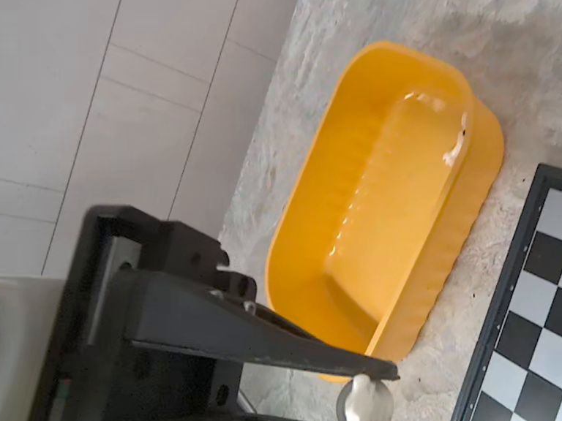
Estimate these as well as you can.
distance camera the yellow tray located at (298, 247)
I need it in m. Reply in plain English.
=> The yellow tray located at (298, 247) is at a depth of 0.489 meters.
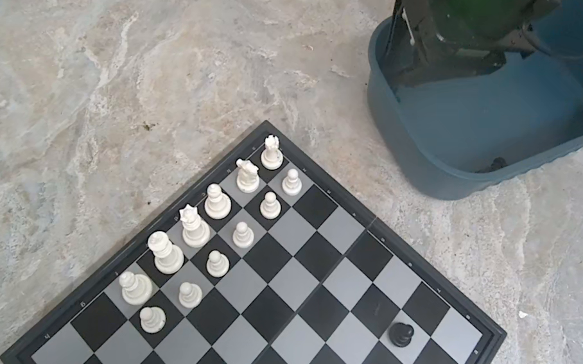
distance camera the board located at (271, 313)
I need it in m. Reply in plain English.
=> The board located at (271, 313) is at a depth of 0.312 meters.
